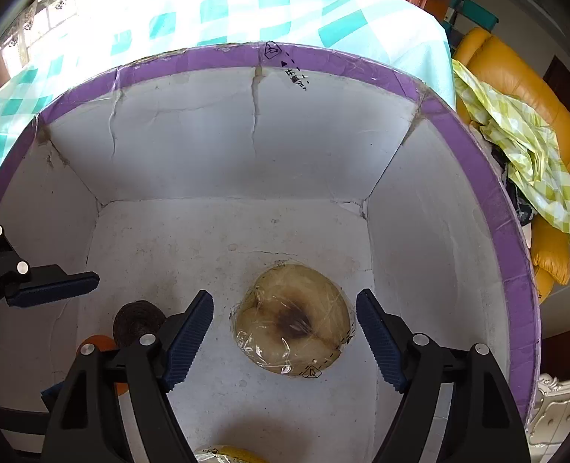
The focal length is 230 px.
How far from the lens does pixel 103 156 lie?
122 millimetres

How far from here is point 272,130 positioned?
0.424 feet

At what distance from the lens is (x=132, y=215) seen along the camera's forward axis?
0.533ft

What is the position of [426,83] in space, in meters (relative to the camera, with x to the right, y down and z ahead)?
(0.103, -0.108, 0.117)

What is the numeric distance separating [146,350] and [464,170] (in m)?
0.144

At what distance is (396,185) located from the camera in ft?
0.424

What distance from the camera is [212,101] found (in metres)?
0.110

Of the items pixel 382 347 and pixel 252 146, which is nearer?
pixel 382 347

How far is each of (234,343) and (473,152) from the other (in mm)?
166

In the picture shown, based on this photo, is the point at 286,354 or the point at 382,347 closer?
the point at 382,347

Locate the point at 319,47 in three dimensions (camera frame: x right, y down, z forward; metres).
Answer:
(0.017, -0.090, 0.084)

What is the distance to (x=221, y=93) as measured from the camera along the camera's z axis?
4.19 inches

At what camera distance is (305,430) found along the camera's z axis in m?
0.108

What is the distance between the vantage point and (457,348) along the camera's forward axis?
7.1 cm

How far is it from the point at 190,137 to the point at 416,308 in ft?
0.553

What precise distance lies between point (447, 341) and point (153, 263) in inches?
7.44
